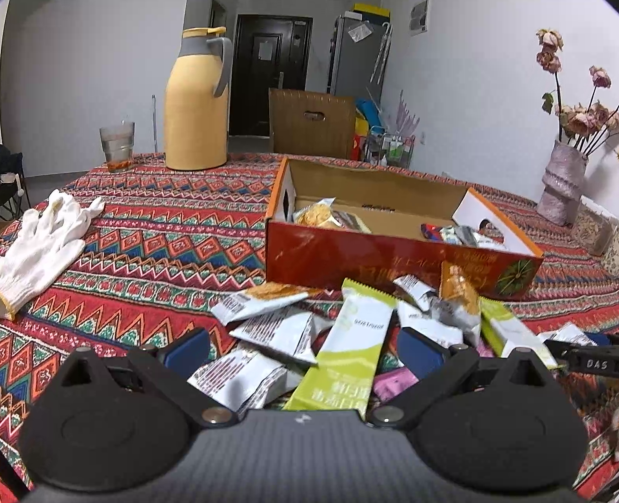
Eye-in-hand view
How far do you reckon the surface at [419, 78] is from the surface at [309, 78]? -> Approximately 2.82m.
What depth would a depth sensor at the camera report for the surface at [180, 244]? -> Approximately 0.32m.
Is the surface at [419, 78] or is the surface at [495, 292] the farther one from the camera? -> The surface at [419, 78].
Quick sanity check: the surface at [245, 91] more than 7m out from the camera? Yes or no? -> No.
